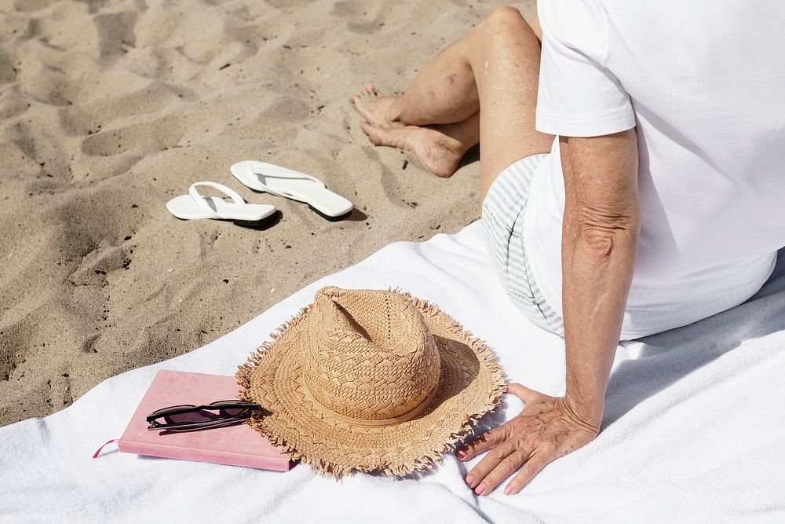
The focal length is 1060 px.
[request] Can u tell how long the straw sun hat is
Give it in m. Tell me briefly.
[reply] Probably 0.4 metres.
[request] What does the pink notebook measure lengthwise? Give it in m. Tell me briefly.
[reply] close to 0.2 metres
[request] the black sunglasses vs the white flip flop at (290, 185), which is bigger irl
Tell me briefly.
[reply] The white flip flop, in real size.
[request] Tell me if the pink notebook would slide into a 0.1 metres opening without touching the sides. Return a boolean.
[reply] False
